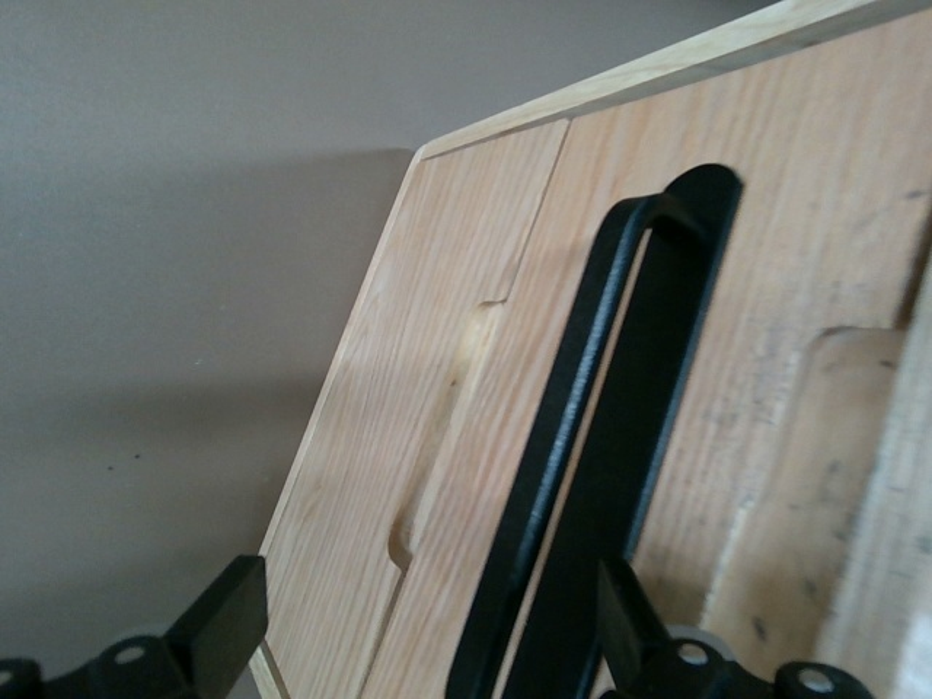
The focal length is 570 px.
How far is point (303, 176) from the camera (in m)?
0.349
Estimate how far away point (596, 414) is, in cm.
17.4
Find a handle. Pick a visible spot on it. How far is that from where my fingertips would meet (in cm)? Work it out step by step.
Where the fingertips would meet: at (428, 538), depth ≈ 16.3 cm
Handle: at (690, 214), depth ≈ 16.7 cm
Ahead = object depth − fingertip depth = 16.7 − 16.3 = 0.4 cm
Right of the fingertips ≈ 7.8 cm
Down from the fingertips ≈ -9.5 cm
Distance = √(ahead² + right² + down²) = √(0.4² + 7.8² + (-9.5)²) = 12.3 cm
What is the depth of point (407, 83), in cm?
38.0
